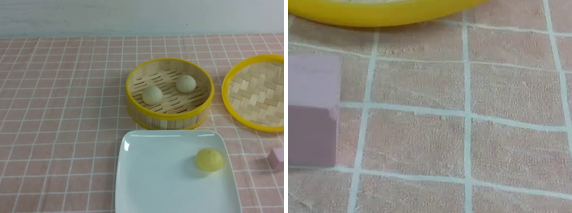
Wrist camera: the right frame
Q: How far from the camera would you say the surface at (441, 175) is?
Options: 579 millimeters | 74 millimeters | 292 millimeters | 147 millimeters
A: 292 millimeters
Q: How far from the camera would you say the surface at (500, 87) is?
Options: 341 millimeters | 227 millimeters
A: 341 millimeters
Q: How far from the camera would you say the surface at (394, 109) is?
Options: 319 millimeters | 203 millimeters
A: 319 millimeters
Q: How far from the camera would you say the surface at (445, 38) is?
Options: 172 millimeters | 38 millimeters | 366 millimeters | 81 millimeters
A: 366 millimeters
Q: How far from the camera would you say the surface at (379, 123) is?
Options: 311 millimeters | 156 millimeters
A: 311 millimeters
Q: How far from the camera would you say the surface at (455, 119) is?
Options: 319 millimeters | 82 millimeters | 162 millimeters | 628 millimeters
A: 319 millimeters
